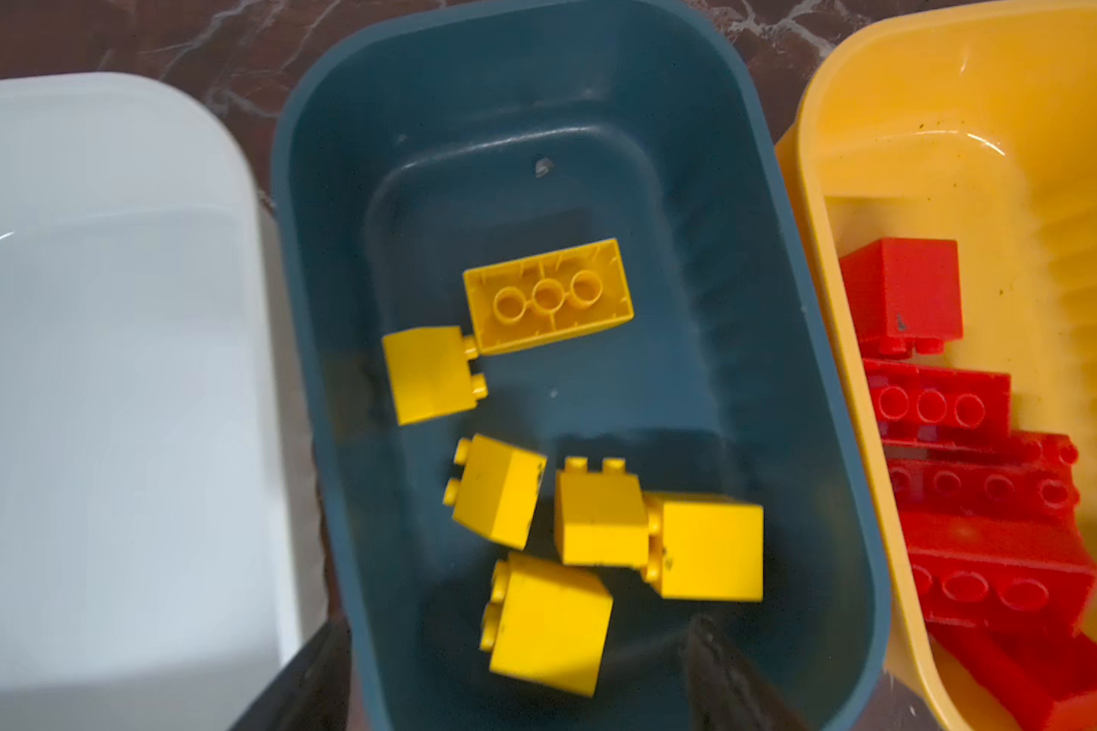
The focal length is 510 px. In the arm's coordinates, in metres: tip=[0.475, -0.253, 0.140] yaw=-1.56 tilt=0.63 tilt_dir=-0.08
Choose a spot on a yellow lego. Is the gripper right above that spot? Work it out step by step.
Yellow lego: pixel (546, 297)
Where the gripper would land: (493, 541)
Error right in the picture ≈ 0.021 m
Error up in the picture ≈ 0.093 m
Picture right, in the arm's axes = (cos(yaw), sin(yaw)) = (cos(-1.56), sin(-1.56)) = (0.011, -1.000)
Picture up, in the arm's axes = (-sin(yaw), cos(yaw)) = (1.000, 0.011)
Move = error right × picture right + error up × picture up = 0.021 × (0.011, -1.000) + 0.093 × (1.000, 0.011) = (0.093, -0.020) m
Goal = tip + move = (0.475, -0.253) + (0.093, -0.020) = (0.568, -0.273) m
Distance to move = √(0.093² + (-0.020)²) = 0.095 m
Lined up (within 0.02 m)? 0.095 ≥ 0.02, so no
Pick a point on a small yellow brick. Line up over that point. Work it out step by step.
Small yellow brick: pixel (602, 523)
Where the gripper would land: (493, 541)
Error right in the picture ≈ 0.039 m
Error up in the picture ≈ 0.011 m
Picture right, in the arm's axes = (cos(yaw), sin(yaw)) = (cos(-1.56), sin(-1.56)) = (0.011, -1.000)
Picture up, in the arm's axes = (-sin(yaw), cos(yaw)) = (1.000, 0.011)
Move = error right × picture right + error up × picture up = 0.039 × (0.011, -1.000) + 0.011 × (1.000, 0.011) = (0.011, -0.039) m
Goal = tip + move = (0.475, -0.253) + (0.011, -0.039) = (0.486, -0.292) m
Distance to move = √(0.011² + (-0.039)²) = 0.041 m
Already lined up (within 0.02 m)? 0.041 ≥ 0.02, so no
